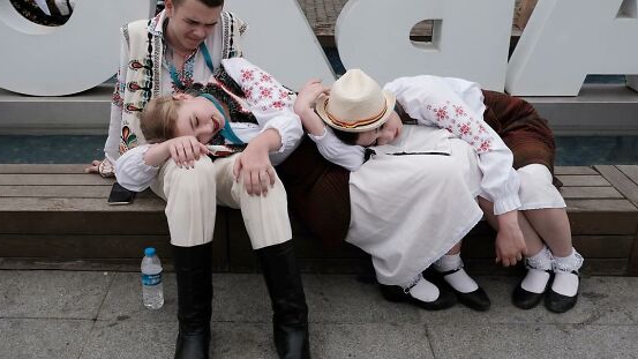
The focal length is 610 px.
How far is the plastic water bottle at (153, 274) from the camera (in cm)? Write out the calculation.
Opposite edges: (150, 246), (154, 310)
True size ≈ 27.9 cm
Apparent size = sqrt((154 - 150)^2 + (310 - 246)^2) = 64 px
Distance from the camera = focal length * true size / apparent size = 610 * 27.9 / 64 = 265.9 cm
